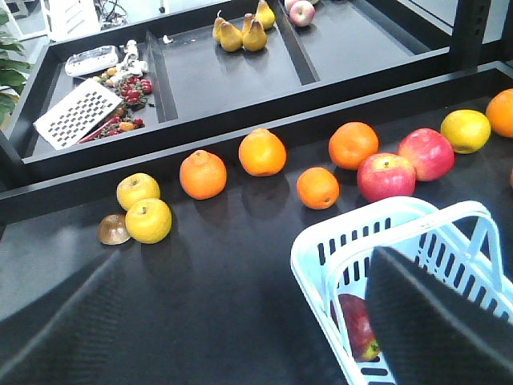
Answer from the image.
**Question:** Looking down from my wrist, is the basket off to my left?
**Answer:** Nope.

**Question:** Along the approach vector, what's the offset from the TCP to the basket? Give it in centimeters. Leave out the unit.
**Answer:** 34

